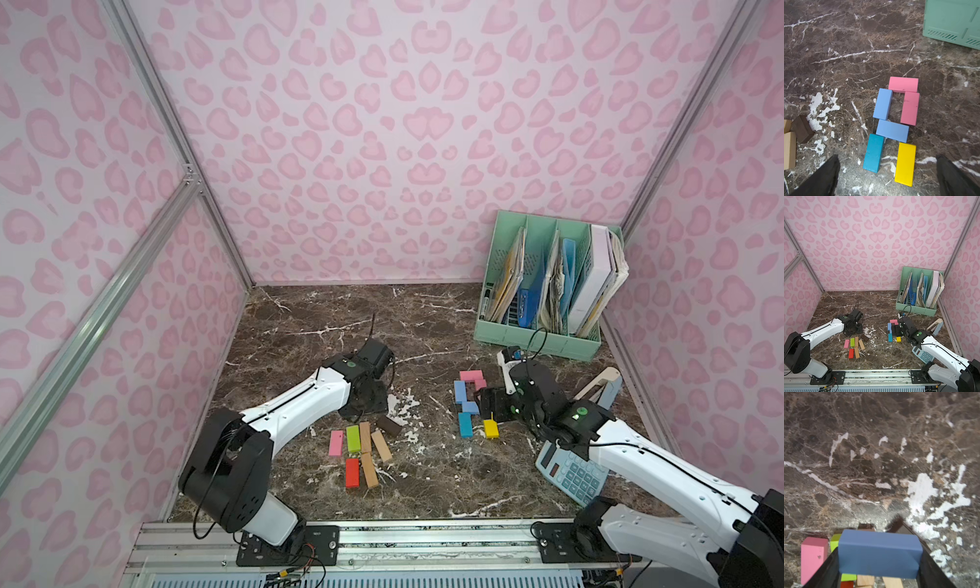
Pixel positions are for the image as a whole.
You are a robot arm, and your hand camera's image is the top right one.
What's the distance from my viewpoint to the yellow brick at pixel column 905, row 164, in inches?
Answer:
That's 7.5 in.
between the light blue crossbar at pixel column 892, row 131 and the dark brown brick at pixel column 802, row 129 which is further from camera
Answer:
The dark brown brick is further.
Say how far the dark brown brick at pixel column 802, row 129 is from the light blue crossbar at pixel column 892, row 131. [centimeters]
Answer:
I get 21.0 cm.
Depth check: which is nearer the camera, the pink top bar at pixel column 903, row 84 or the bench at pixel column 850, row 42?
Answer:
Looks like the pink top bar.
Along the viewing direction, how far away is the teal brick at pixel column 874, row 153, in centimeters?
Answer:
It's about 21.0 cm away.
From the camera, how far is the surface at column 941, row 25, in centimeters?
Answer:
The depth is 21.7 cm.
